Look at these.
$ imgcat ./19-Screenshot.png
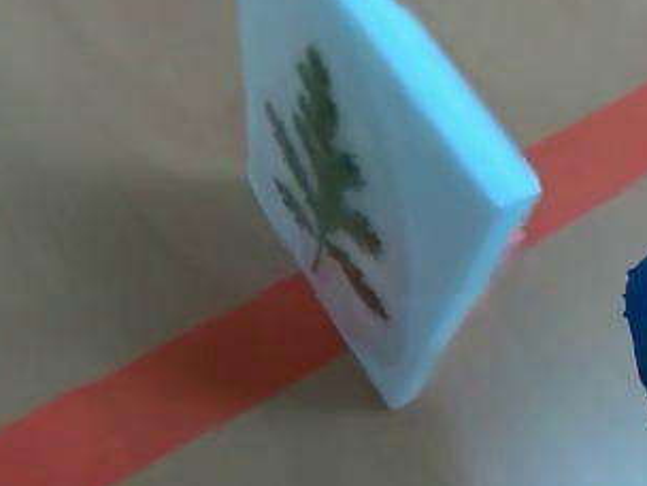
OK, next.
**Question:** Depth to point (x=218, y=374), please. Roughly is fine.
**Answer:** About 17 centimetres

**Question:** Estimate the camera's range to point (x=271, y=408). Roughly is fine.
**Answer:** About 17 centimetres

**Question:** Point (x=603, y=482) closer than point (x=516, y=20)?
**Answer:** Yes

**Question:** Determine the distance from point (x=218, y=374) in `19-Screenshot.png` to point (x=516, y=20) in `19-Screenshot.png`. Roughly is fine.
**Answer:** About 11 centimetres

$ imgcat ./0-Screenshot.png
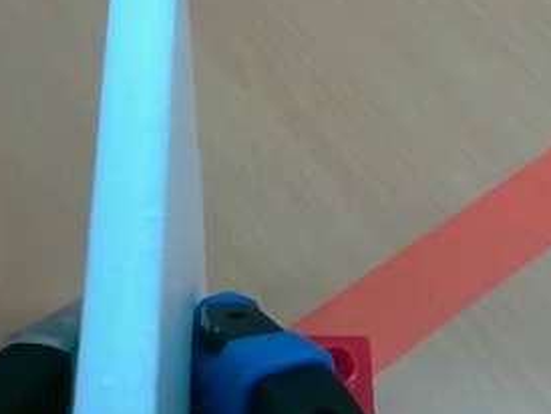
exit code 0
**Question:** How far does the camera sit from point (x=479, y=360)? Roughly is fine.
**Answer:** About 18 centimetres

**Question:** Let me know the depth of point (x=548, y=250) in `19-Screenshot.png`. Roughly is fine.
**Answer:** About 18 centimetres

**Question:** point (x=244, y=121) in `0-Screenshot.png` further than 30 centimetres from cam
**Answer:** No

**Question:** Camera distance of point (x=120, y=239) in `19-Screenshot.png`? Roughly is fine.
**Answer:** About 18 centimetres

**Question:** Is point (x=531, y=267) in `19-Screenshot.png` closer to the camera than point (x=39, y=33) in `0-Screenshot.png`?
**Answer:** Yes

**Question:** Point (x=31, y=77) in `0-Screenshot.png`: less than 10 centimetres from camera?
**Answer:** No

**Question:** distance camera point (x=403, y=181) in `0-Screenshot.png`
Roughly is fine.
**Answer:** About 20 centimetres

